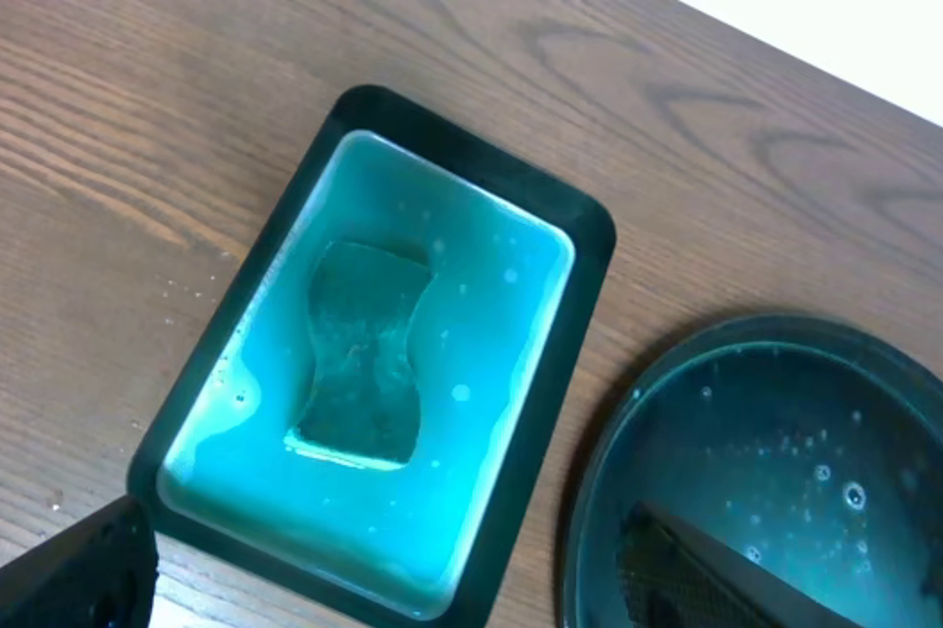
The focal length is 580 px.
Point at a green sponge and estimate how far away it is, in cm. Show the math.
Location: (356, 430)
Endpoints: (348, 465), (380, 249)
Apparent size = sqrt((380 - 348)^2 + (465 - 249)^2) = 218 px
Physical size ≈ 11.7 cm
Distance from the camera = focal length * physical size / apparent size = 580 * 11.7 / 218 = 31.1 cm
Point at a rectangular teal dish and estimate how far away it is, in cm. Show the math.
Location: (337, 462)
Endpoints: (288, 587), (487, 144)
Apparent size = sqrt((487 - 288)^2 + (587 - 144)^2) = 486 px
Physical size ≈ 28.7 cm
Distance from the camera = focal length * physical size / apparent size = 580 * 28.7 / 486 = 34.3 cm
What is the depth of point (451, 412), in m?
0.341
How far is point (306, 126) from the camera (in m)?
0.372
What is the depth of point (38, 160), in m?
0.330
